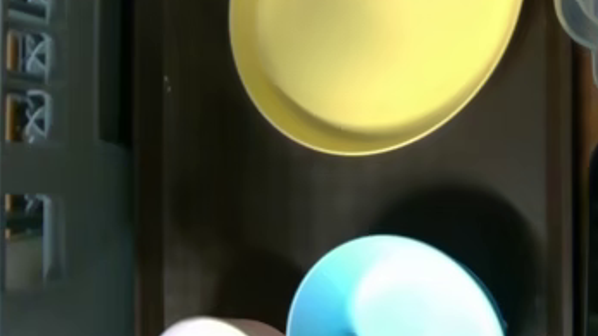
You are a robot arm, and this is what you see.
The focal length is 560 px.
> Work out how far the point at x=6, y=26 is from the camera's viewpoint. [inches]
14.9 in
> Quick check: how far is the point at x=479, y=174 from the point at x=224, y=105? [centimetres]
18.6 cm
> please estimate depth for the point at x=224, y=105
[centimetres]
39.6 cm
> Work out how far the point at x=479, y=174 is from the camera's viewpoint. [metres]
0.293 m
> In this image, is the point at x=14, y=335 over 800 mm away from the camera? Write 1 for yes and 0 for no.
0
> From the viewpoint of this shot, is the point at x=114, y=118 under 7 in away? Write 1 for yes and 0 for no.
0
